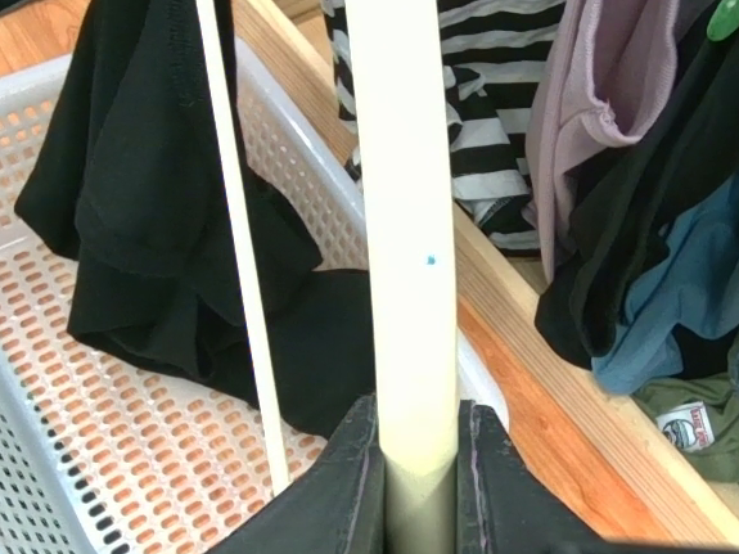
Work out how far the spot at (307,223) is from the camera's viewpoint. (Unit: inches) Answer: 21.3 inches
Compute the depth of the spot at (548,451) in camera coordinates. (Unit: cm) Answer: 54.8 centimeters
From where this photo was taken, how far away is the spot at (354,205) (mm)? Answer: 496 millimeters
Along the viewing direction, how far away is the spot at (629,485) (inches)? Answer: 21.2 inches
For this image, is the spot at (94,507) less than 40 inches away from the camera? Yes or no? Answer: yes
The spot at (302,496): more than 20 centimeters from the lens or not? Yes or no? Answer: no
